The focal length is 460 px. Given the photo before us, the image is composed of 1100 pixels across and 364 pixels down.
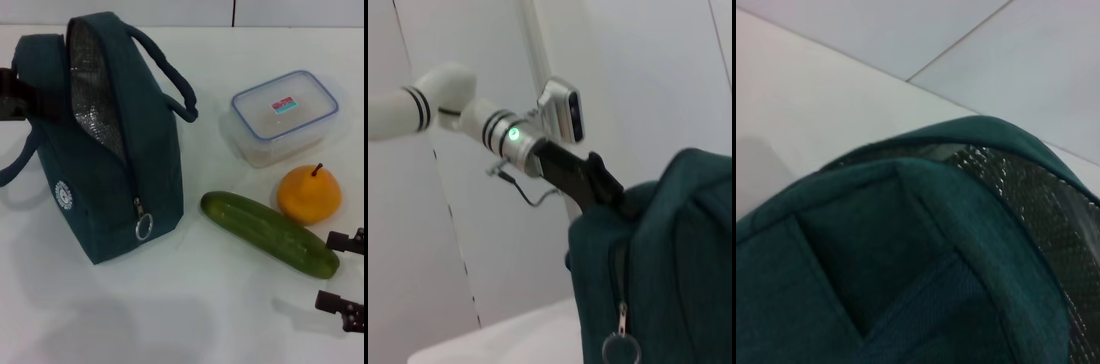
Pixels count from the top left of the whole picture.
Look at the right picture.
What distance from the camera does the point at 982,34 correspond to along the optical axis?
1.518ft

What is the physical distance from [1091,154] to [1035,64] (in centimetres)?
36.3

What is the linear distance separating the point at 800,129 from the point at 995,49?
9.06 inches

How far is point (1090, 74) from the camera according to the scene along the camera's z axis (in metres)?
0.570

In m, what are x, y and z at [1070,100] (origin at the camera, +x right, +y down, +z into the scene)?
(0.204, -0.109, 0.627)

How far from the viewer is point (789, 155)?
0.357 m

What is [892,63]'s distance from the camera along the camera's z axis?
479 millimetres

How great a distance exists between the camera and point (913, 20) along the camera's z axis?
424 millimetres

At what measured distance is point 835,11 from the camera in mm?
400

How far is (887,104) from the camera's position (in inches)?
18.82

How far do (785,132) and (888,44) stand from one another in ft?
0.489

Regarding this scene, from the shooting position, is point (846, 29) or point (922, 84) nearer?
point (846, 29)

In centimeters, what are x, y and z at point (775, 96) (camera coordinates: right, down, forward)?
(-11.5, -6.8, 37.1)

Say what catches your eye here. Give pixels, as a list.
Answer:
- bag (902, 265)

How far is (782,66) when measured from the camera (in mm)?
391

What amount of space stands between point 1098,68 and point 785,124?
38.5 centimetres

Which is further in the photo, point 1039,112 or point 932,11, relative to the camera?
point 1039,112

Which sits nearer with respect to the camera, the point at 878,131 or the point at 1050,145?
the point at 878,131
